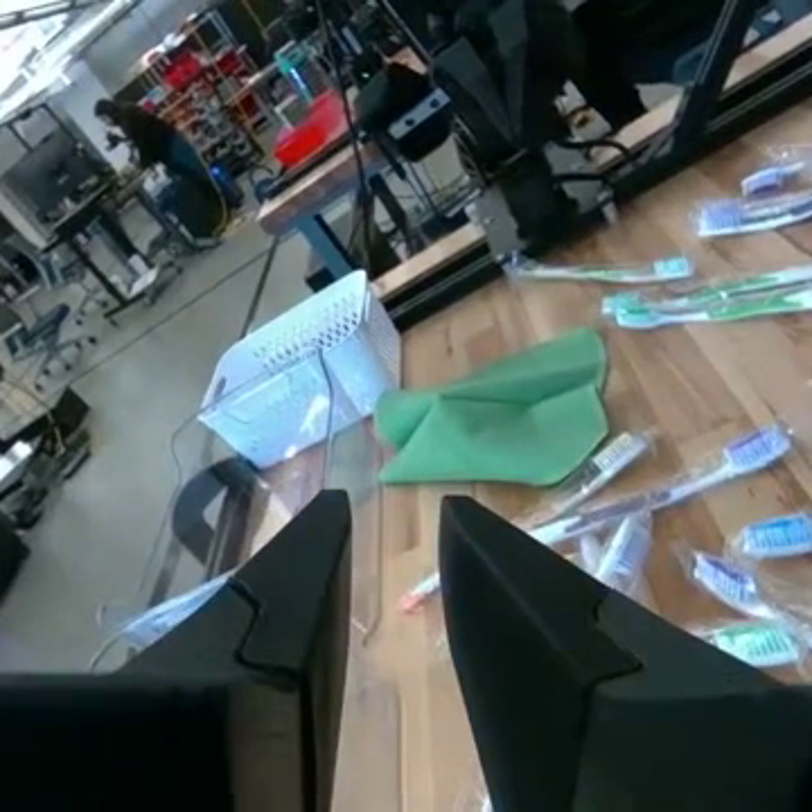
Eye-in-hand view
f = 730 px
Along the gripper's forward direction, how far do the fingertips have left to the toothbrush at (783, 537)? (Unit: cm)
Answer:
21cm.
I need the approach-axis distance from the fingertips to the green cloth at (508, 427). (Unit: cm)
Answer:
41cm.
Side offset from my fingertips to the toothbrush at (783, 537)? (Unit: cm)
Answer:
21cm right.
Compute the lateral displacement of the green cloth at (508, 427) from the center of the fingertips. (Unit: cm)
Answer:
12cm right.
